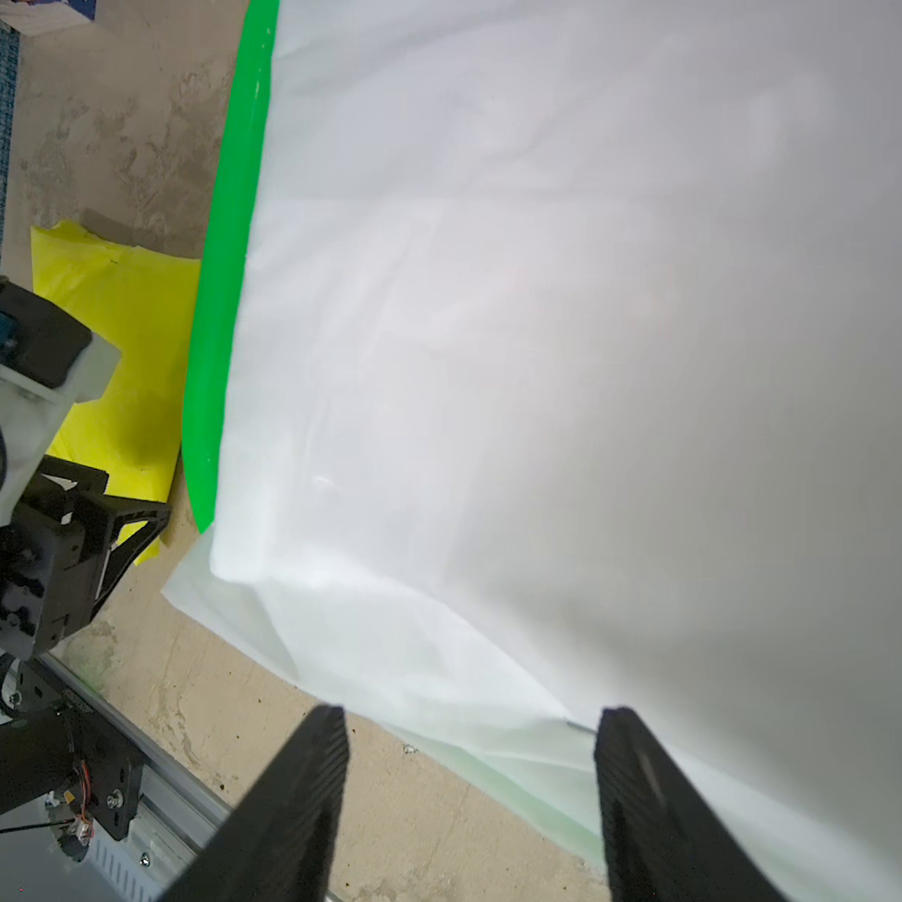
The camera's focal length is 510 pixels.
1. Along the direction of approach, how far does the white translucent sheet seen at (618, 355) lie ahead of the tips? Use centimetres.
4.5 cm or so.
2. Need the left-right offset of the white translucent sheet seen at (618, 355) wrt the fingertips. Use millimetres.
31 mm right, approximately.
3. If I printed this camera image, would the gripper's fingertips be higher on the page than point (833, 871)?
Yes.
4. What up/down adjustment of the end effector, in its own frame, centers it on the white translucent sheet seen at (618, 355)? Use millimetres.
It's 56 mm up in the gripper's frame.
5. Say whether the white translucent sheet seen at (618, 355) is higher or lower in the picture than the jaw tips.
In the picture, the white translucent sheet seen at (618, 355) appears higher than the jaw tips.
